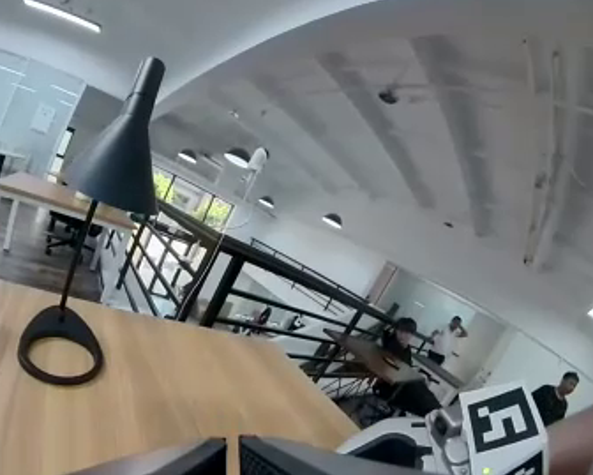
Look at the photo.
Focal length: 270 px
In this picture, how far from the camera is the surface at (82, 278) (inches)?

Approximately 76.6 in.

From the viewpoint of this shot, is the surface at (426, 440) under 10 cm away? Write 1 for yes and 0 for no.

0

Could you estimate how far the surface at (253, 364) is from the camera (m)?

Approximately 0.659 m.

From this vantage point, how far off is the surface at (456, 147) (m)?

Approximately 3.486 m.

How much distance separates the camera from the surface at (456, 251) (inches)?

Approximately 218.6 in.

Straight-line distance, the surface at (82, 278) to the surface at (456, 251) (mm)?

Approximately 6464 mm.

